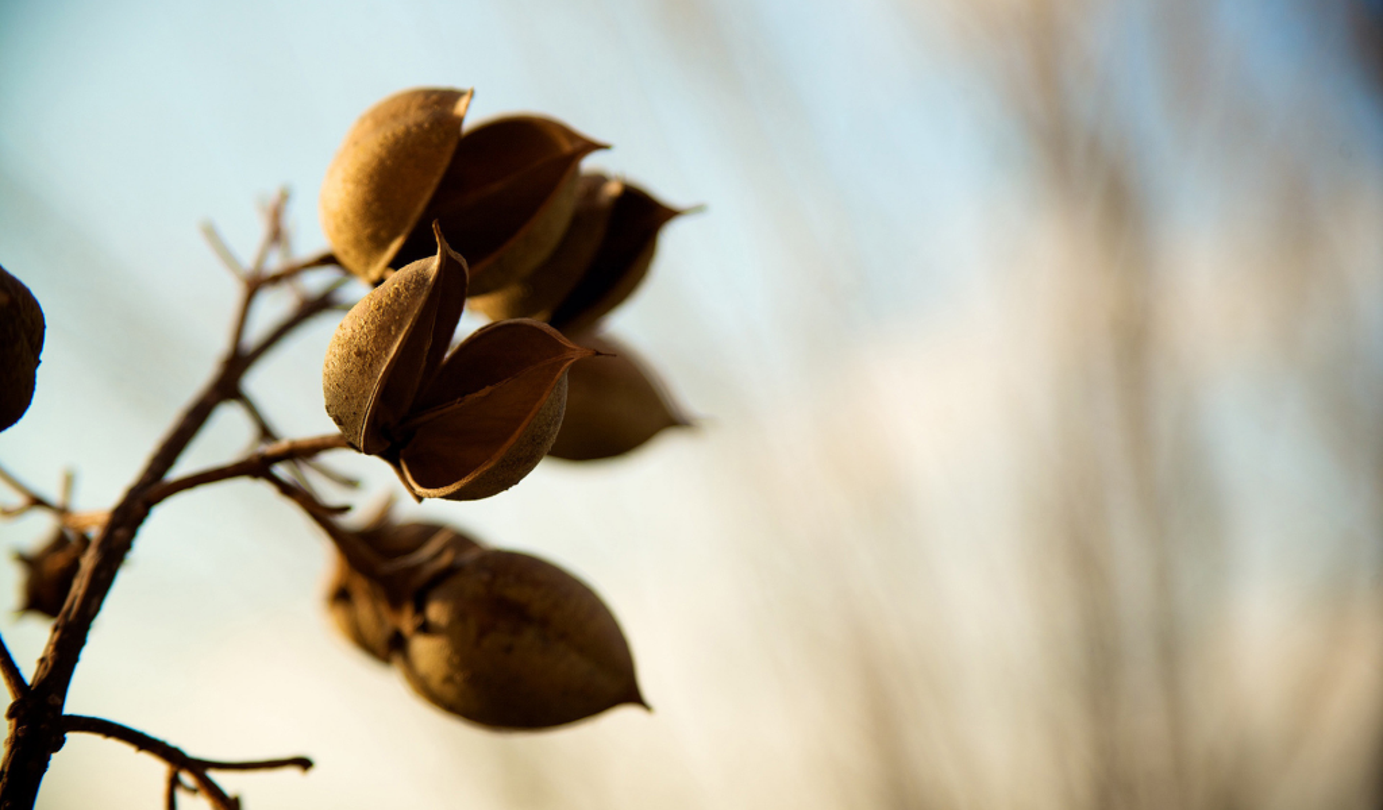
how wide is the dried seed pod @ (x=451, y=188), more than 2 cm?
Yes.

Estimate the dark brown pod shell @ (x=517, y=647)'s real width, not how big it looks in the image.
Somewhere near 2.5 cm.

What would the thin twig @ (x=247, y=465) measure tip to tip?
2.7 cm or so.

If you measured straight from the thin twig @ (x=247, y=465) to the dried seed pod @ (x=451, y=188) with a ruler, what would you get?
My estimate is 4.8 cm.

